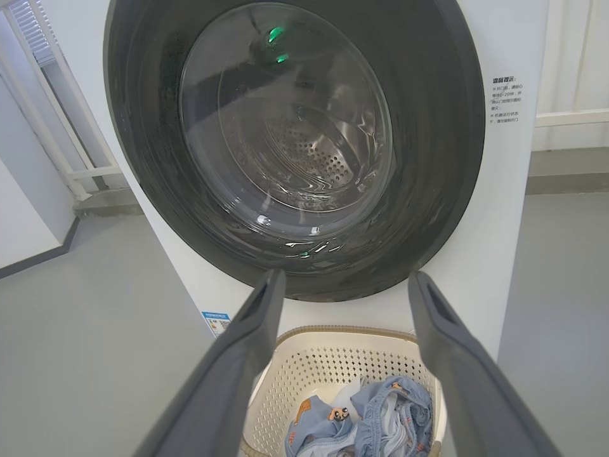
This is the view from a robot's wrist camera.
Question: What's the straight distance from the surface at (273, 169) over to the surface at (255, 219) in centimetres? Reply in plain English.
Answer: Best guess: 8.3 centimeters.

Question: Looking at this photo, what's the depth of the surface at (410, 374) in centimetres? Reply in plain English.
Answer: I'd estimate 49.1 centimeters.

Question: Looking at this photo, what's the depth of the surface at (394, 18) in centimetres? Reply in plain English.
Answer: Its depth is about 26.2 centimeters.

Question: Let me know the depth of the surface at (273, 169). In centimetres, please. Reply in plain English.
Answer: Somewhere near 46.7 centimeters.

